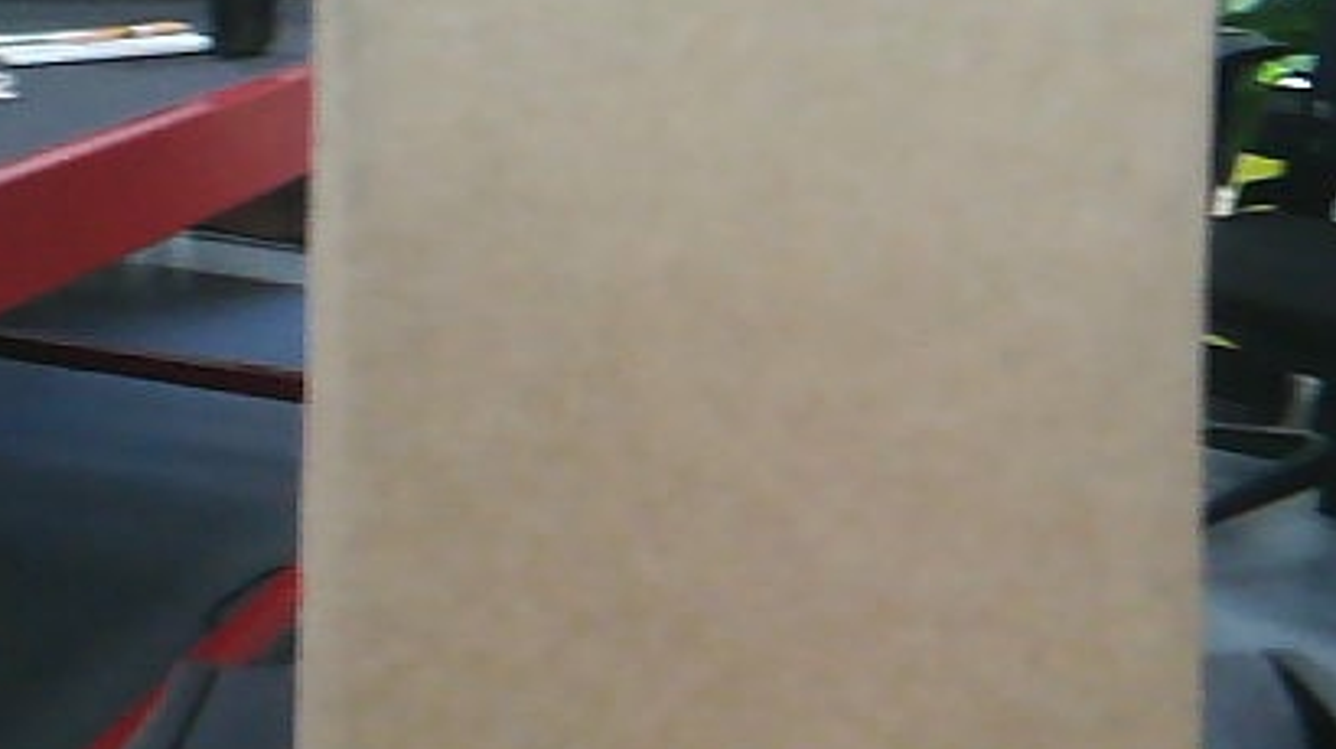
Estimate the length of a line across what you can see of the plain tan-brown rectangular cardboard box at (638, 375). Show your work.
True size ≈ 4.5 cm
Opposite edges: (311, 370), (1197, 385)
Size in the image = sqrt((1197 - 311)^2 + (385 - 370)^2) = 886 px
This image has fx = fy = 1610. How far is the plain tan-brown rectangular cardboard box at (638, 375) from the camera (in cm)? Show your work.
Depth = focal length * true size / size in the image = 1610 * 4.5 / 886 = 8.2 cm
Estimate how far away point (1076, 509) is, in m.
0.083
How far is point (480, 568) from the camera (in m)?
0.083
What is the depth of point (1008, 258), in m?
0.082
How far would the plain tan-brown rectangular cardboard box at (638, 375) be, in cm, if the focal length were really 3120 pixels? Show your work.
Depth = focal length * true size / size in the image = 3120 * 4.5 / 886 = 15.8 cm
